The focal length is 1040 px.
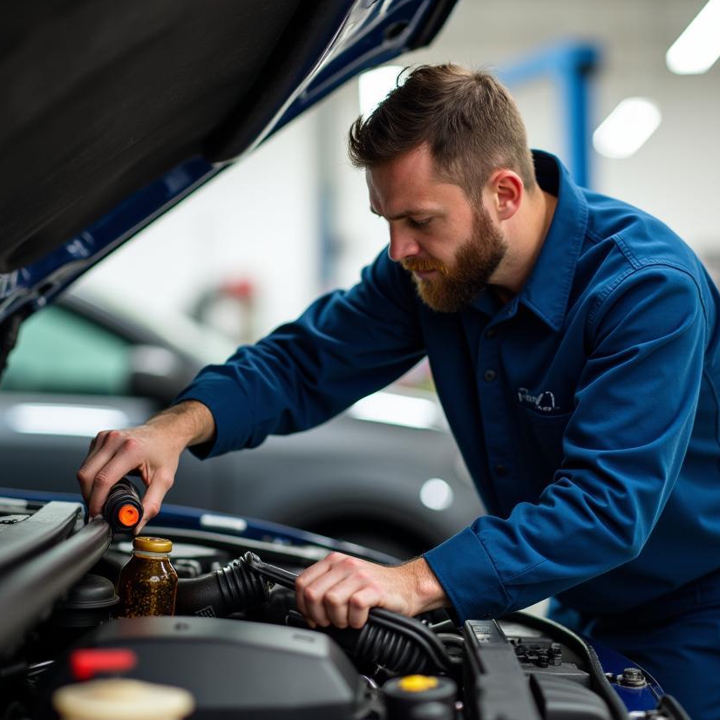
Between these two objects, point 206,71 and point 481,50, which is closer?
point 206,71

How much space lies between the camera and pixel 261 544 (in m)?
1.91

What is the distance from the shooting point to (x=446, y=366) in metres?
1.92

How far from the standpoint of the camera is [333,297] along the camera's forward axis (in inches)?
81.5

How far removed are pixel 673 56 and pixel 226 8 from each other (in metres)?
8.56

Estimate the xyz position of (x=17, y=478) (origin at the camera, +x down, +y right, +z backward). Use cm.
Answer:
(39, -112, -338)

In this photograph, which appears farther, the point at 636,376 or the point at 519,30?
the point at 519,30

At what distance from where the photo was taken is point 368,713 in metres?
1.15

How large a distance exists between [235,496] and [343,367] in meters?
1.57

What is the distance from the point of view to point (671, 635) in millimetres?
1737

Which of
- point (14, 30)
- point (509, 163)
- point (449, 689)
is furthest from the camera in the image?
point (509, 163)

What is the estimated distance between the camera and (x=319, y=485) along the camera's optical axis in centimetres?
352

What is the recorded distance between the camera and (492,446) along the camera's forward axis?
5.96 ft

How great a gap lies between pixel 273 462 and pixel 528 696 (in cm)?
242

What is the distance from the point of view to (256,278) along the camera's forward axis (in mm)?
12582

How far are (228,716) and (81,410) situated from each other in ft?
8.52

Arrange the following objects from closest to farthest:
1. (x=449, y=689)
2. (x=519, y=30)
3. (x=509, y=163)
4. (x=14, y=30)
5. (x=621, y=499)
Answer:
(x=14, y=30) → (x=449, y=689) → (x=621, y=499) → (x=509, y=163) → (x=519, y=30)

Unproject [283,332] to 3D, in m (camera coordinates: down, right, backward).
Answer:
(-0.05, -0.15, -2.06)

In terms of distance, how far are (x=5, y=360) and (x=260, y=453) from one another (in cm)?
171

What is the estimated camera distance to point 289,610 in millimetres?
1448

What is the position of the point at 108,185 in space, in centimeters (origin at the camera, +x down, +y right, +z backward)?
(-28, -40, -165)

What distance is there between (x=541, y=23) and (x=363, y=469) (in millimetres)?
9550

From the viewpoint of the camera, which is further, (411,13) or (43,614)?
(411,13)
